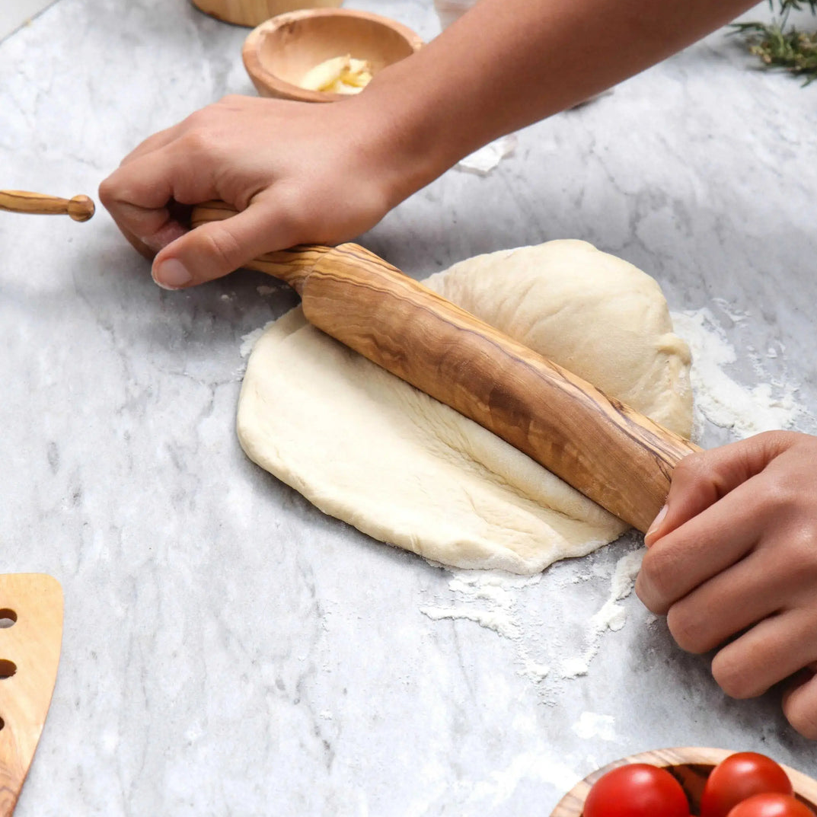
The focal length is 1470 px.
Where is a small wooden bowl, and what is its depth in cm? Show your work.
Position in the image: (318, 45)
Endpoints: (245, 62), (416, 34)
Span in the image = √((416 − 245)² + (62 − 34)²) = 173 px
Actual span ≈ 11.2 cm
Depth = focal length × actual span / span in the image = 1470 × 11.2 / 173 = 95.2 cm
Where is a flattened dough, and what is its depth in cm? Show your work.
Position in the image: (442, 448)
Endpoints: (266, 470), (684, 342)
Span in the image = √((684 − 266)² + (470 − 342)²) = 437 px
Actual span ≈ 21.2 cm
Depth = focal length × actual span / span in the image = 1470 × 21.2 / 437 = 71.3 cm
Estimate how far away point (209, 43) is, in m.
1.045
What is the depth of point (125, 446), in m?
0.717
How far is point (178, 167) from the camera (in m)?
0.780
